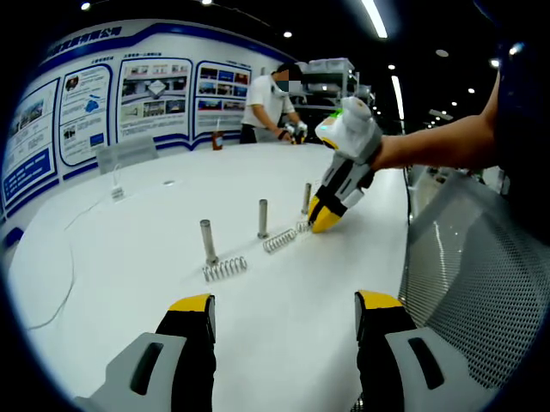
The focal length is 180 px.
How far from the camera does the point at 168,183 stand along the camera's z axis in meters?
0.47

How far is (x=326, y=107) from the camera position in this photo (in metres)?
2.04

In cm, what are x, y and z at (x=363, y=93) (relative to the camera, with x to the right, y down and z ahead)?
(165.7, -235.5, 278.9)

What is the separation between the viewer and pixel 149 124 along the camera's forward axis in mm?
1485

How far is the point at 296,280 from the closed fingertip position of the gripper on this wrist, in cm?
8.5

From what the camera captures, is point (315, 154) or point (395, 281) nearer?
point (395, 281)

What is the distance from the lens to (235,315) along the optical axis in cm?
14.9

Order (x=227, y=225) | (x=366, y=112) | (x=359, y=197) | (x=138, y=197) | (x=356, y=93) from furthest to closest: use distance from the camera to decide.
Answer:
(x=356, y=93) → (x=138, y=197) → (x=227, y=225) → (x=359, y=197) → (x=366, y=112)

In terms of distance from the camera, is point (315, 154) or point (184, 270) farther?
point (315, 154)

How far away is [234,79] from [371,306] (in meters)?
2.84

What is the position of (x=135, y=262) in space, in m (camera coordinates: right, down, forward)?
(-0.200, 0.070, 0.184)

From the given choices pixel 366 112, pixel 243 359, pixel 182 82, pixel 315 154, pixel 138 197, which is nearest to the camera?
pixel 243 359

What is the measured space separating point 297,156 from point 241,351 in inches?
35.50

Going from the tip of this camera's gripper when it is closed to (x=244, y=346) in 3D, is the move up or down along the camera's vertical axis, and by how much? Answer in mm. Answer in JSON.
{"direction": "down", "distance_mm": 56}

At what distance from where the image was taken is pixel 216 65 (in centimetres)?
172.3

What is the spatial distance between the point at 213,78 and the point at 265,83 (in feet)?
3.86

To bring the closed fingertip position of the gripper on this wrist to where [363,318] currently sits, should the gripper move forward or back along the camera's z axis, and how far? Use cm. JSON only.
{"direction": "back", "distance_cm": 4.0}

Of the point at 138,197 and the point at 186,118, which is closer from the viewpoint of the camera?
the point at 138,197

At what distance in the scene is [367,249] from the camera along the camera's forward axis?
0.832ft

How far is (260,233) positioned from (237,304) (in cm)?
11.8

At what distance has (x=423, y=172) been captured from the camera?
2.731 feet

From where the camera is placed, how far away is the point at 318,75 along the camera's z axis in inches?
81.05

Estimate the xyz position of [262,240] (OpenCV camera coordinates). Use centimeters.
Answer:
(-2.6, 4.3, 26.2)

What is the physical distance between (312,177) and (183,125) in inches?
80.13

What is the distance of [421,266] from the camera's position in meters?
0.21

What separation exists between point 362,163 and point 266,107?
55.03 inches

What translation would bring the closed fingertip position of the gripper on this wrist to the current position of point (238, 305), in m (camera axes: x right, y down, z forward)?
(-0.046, 0.035, 0.045)
